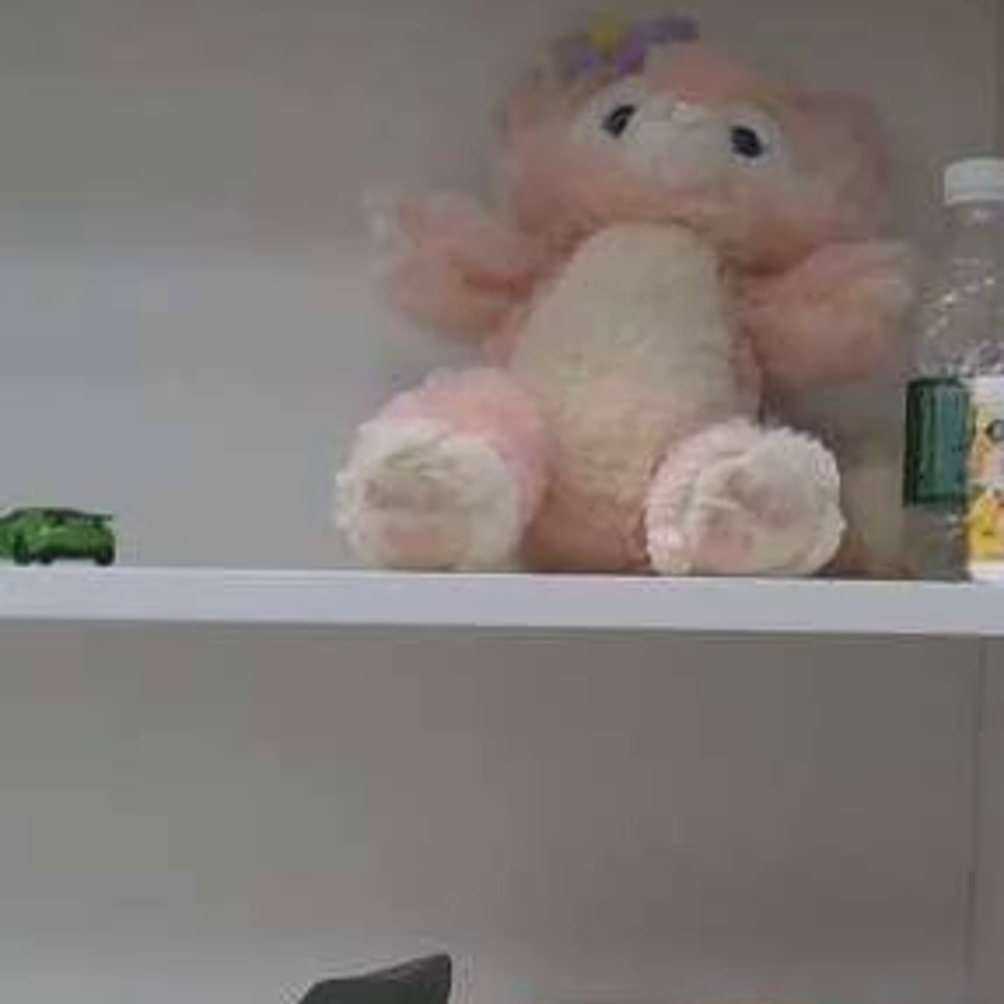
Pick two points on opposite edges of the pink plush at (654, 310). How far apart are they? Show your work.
Actual size ≈ 22.4 cm
Opposite edges: (387, 274), (893, 343)
Apparent size = √((893 − 387)² + (343 − 274)²) = 511 px
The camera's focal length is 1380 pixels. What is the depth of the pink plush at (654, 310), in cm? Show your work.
Distance from the camera = focal length × actual size ÷ apparent size = 1380 × 22.4 ÷ 511 = 60.5 cm
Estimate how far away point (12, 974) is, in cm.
73.7
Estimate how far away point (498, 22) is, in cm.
70.4
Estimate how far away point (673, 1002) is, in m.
0.743
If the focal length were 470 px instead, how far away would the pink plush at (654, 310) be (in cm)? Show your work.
Distance from the camera = focal length × actual size ÷ apparent size = 470 × 22.4 ÷ 511 = 20.6 cm
